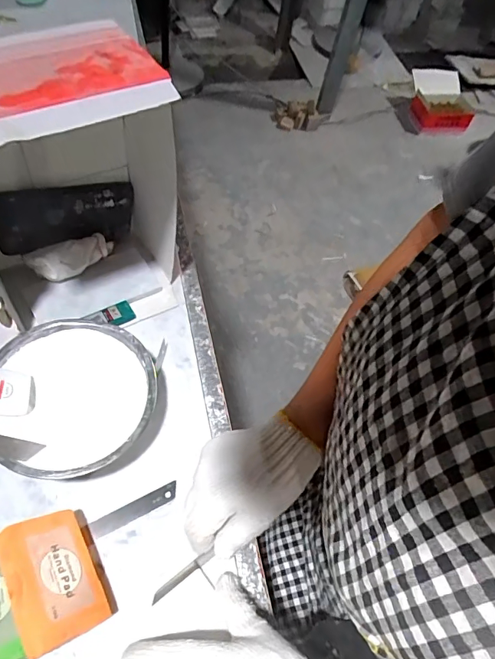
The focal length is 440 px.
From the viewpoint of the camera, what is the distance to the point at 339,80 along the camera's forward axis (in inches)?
99.05

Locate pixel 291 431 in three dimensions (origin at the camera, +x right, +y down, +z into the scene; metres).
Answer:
(0.034, 0.083, 0.353)

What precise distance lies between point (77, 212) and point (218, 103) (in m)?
2.199

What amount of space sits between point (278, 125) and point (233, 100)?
0.322m

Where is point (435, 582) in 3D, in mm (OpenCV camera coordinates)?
(71, 98, 168)

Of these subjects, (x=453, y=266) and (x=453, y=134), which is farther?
(x=453, y=134)

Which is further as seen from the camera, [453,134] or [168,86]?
[453,134]

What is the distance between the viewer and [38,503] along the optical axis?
38.1 centimetres

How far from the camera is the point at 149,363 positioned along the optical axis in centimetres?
41.9

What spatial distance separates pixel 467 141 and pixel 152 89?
8.342ft

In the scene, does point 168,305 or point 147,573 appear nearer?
point 147,573

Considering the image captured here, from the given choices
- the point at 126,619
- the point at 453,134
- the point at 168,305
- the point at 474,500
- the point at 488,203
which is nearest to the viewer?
the point at 474,500

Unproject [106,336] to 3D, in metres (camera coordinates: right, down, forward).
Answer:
(-0.149, 0.008, 0.444)

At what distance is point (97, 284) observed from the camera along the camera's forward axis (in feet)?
1.699

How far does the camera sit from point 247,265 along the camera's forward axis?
175.0cm

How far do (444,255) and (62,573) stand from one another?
0.339m

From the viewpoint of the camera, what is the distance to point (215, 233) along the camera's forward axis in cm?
178.0

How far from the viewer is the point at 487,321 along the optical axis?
182mm

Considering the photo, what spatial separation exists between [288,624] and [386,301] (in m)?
0.377

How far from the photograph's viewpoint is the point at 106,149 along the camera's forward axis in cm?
48.4

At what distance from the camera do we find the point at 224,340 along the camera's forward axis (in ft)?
4.771

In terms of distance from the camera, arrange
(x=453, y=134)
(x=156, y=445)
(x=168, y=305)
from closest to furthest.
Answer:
(x=156, y=445) < (x=168, y=305) < (x=453, y=134)

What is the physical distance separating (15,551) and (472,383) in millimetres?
331
